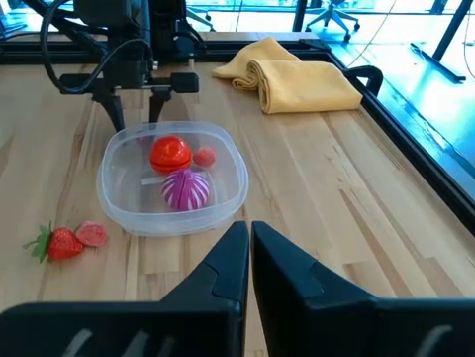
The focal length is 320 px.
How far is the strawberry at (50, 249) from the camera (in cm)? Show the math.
True span ≈ 4.4 cm
Opposite edges: (41, 261), (68, 230)
Apparent span = √((68 - 41)² + (261 - 230)²) = 41 px
Distance from the camera = focal length · true span / apparent span = 320 · 4.4 / 41 = 34.3 cm
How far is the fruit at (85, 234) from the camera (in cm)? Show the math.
True span ≈ 3.3 cm
Opposite edges: (75, 234), (106, 234)
Apparent span = 106 - 75 = 31 px
Distance from the camera = focal length · true span / apparent span = 320 · 3.3 / 31 = 34.1 cm
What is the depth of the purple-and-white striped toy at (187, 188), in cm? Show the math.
True span ≈ 5.2 cm
Opposite edges: (170, 206), (200, 176)
Apparent span = √((200 - 170)² + (206 - 176)²) = 42 px
Distance from the camera = focal length · true span / apparent span = 320 · 5.2 / 42 = 39.6 cm
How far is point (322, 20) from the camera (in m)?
3.465
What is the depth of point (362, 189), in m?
0.447
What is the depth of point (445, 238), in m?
0.393
